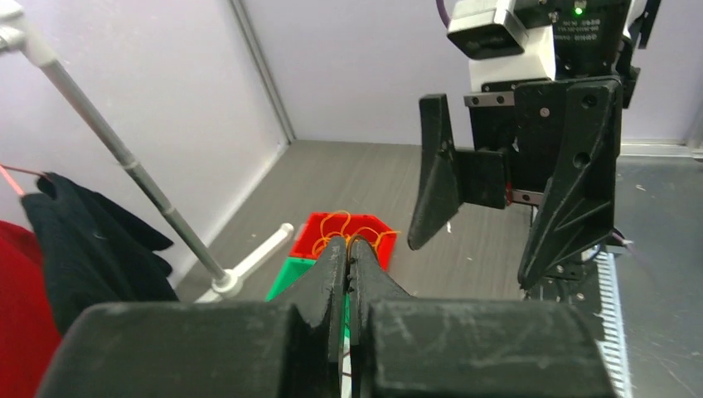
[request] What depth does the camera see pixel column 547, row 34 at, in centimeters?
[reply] 22.7 cm
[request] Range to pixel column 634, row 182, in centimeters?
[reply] 70.8 cm
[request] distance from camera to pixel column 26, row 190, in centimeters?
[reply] 56.2 cm
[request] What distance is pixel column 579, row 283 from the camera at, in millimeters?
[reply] 587 mm
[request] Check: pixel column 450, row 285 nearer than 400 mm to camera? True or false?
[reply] false
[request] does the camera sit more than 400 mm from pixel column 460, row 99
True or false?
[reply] true
